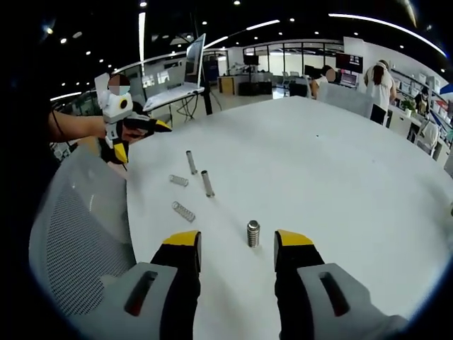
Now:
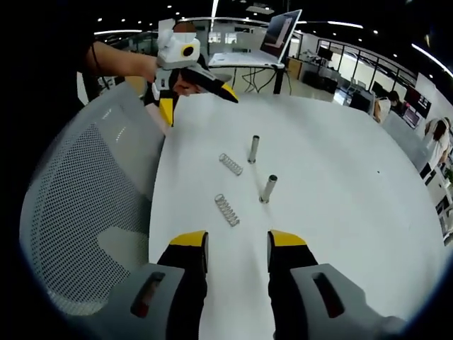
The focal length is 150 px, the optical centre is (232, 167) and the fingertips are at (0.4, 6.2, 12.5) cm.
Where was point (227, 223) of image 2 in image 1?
[187, 220]
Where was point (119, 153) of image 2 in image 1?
[93, 208]
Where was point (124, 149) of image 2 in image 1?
[97, 202]
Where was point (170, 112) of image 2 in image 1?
[123, 152]
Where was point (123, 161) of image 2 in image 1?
[98, 214]
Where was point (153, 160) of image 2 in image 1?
[122, 206]
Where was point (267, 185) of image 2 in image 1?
[203, 180]
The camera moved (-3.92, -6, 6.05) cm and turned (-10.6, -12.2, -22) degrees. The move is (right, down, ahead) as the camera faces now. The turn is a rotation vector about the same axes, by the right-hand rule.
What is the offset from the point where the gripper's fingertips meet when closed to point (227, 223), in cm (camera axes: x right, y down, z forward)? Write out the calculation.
Match in image 1: (187, 220)
Lens distortion: small
Corrected for the turn = (187, 220) rotated by (10.6, 12.2, 22) degrees = (211, 176)
Disparity in y = 176 − 223 = -47 px
Pixels from centre = 176 − 167 = 9 px
Depth = (focal length × move down − pixels from centre × move ahead) / disparity = (150 × (-6) − 9 × 6.05) / (-47) = (-900 − 54.45) / (-47) = -954.45 / (-47) = 20.3 cm
Right of the camera ≈ -0.6 cm
Down from the camera ≈ 7.8 cm
Offset = (right, down, depth) − fingertips = (-0.6, 7.8, 20.3) − (0.4, 6.2, 12.5) = (-1.0, 1.6, 7.8) cm
Between the fingers? no
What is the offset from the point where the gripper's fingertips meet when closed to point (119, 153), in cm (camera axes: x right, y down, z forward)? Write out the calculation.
Match in image 1: (93, 208)
Lens distortion: too large to triangulate
Depth by eye ≈ 20.4 cm
Right of the camera ≈ -19.4 cm
Down from the camera ≈ -2.5 cm
Offset = (right, down, depth) − fingertips = (-19.4, -2.5, 20.4) − (0.4, 6.2, 12.5) = (-19.8, -8.7, 7.9) cm
Between the fingers? no
